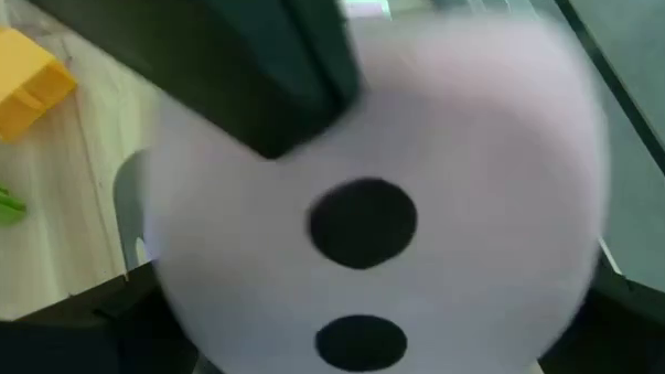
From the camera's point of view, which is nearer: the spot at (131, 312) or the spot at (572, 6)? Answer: The spot at (131, 312).
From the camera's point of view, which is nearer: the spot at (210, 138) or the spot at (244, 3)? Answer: The spot at (244, 3).
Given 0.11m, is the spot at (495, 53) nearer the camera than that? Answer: Yes.
